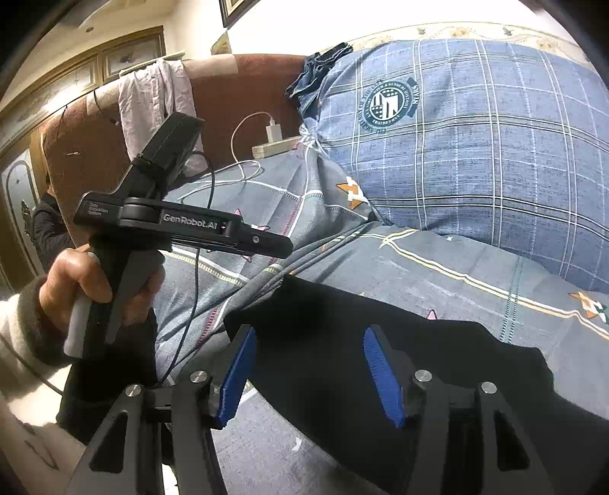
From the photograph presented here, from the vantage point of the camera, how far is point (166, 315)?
291 millimetres

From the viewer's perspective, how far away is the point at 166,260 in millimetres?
303

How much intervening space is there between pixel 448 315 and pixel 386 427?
0.454ft

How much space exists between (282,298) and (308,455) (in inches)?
6.62

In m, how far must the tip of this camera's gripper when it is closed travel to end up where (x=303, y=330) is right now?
0.09

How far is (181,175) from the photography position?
472 millimetres

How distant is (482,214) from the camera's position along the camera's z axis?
1.051 ft

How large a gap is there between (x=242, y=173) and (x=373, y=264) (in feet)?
1.13

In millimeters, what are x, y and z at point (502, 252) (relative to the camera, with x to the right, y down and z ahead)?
(327, -27, 289)

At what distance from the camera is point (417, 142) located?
0.37 m

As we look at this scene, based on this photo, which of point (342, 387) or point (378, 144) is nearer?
point (342, 387)

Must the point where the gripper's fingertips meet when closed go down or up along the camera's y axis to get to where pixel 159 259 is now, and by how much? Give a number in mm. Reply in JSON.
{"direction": "up", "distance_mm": 44}

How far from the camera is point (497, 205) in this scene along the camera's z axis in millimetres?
292

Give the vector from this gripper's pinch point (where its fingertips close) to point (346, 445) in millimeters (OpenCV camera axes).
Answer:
(27, 88, 1)

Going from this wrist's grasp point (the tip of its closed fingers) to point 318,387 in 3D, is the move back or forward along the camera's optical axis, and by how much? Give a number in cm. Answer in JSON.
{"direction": "forward", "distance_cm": 4.2}

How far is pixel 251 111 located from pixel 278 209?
1.173 ft

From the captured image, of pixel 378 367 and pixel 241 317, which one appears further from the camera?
pixel 241 317

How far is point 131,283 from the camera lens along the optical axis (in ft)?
0.46

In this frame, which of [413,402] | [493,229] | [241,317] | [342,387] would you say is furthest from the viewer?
[493,229]

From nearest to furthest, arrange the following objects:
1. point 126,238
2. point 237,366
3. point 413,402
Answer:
1. point 413,402
2. point 237,366
3. point 126,238

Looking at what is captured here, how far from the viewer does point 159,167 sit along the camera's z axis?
123 millimetres

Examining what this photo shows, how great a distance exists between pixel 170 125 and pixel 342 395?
0.24 metres

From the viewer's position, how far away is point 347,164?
50.4cm

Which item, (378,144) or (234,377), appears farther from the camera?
(378,144)

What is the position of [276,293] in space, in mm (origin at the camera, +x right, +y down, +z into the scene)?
(-36, 30, 280)

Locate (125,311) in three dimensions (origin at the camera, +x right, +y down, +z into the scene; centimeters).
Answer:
(-14.0, 3.3, 14.0)

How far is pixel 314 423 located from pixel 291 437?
0.99 inches
